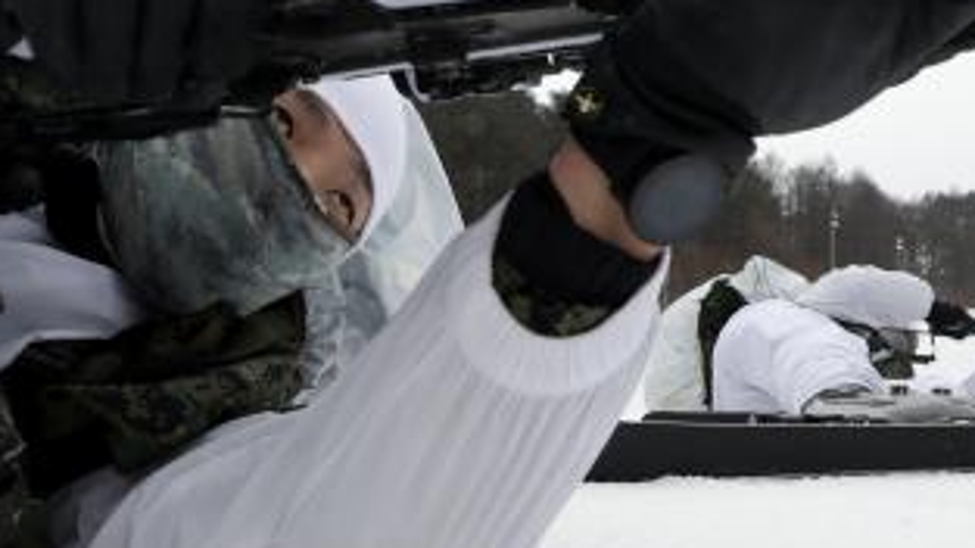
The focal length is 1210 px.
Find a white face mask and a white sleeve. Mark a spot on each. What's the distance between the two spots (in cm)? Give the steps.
White face mask: pixel (213, 216), depth ≈ 77.9 cm
White sleeve: pixel (366, 484), depth ≈ 59.6 cm
Offset across the image ≈ 20.2 cm
Depth offset = 77.9 - 59.6 = 18.3 cm
Straight-line distance = sqrt(offset across the image^2 + depth offset^2) = sqrt(20.2^2 + 18.3^2) = 27.3 cm
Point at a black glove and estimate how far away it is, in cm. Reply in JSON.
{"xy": [805, 7], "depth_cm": 48.8}
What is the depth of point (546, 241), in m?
0.546
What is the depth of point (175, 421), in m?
0.716
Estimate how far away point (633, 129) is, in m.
0.508
